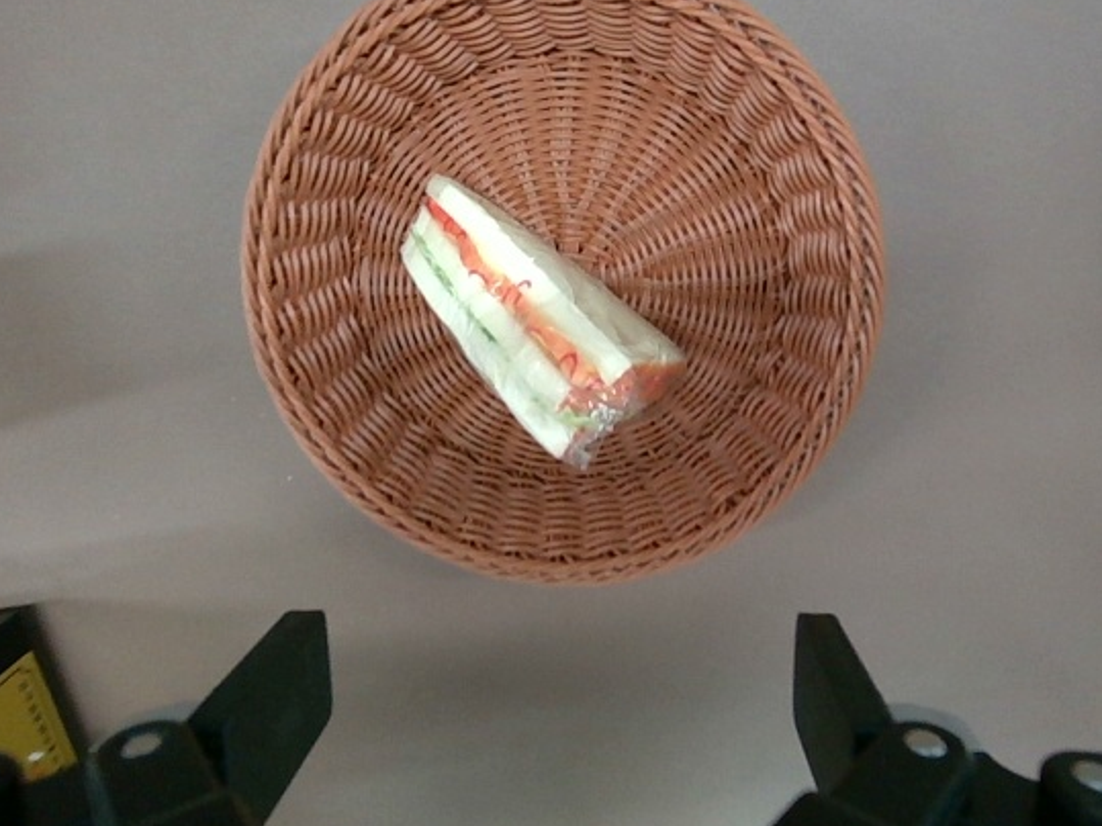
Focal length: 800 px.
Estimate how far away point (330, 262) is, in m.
0.39
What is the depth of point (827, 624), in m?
0.14
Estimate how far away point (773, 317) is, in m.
0.41
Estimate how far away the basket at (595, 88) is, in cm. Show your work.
Real span ≈ 28.7 cm
Opposite edges: (246, 222), (881, 306)
Apparent span = √((881 − 246)² + (306 − 222)²) = 641 px
Distance from the camera = focal length × real span ÷ apparent span = 800 × 28.7 ÷ 641 = 35.8 cm
